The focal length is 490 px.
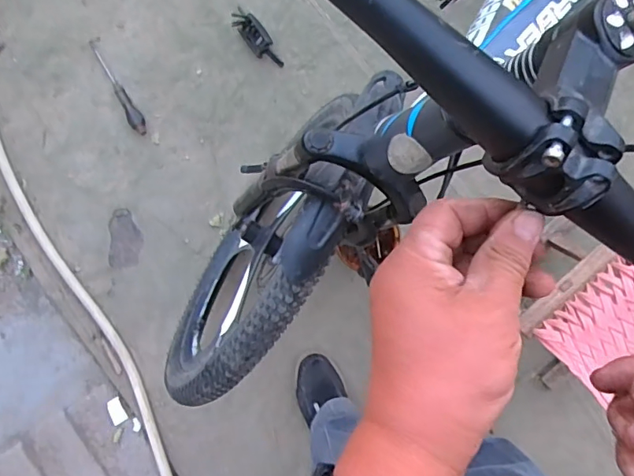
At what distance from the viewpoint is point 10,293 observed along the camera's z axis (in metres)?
1.02

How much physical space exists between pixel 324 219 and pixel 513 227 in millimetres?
301

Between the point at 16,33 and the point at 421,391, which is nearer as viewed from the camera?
the point at 421,391

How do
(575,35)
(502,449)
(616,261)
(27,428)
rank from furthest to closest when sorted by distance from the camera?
(27,428), (502,449), (616,261), (575,35)

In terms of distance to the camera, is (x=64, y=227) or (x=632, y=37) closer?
(x=632, y=37)

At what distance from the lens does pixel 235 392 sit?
1.03m

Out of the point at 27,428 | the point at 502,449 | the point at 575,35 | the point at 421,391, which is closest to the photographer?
the point at 421,391

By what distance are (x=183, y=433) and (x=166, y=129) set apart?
0.63 metres

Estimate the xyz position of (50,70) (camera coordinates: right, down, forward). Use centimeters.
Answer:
(-55.3, -34.8, 102.1)

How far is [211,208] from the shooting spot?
102.9 centimetres

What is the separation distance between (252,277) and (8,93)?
27.55 inches

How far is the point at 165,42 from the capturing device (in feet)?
3.35

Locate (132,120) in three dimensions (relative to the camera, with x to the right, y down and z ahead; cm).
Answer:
(-38.2, -24.4, 102.0)

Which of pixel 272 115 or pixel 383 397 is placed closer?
pixel 383 397

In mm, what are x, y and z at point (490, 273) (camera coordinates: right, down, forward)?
(81, 17, 230)

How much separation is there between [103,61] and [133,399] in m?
0.70

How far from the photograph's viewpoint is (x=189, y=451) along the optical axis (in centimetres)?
102.6

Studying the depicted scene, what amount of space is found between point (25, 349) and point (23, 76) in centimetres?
56.3

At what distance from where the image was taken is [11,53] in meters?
1.02

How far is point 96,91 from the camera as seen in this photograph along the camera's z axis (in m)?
1.02

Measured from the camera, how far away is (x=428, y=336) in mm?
217

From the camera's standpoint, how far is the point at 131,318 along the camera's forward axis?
1.03 metres

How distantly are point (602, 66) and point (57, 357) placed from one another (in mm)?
1059
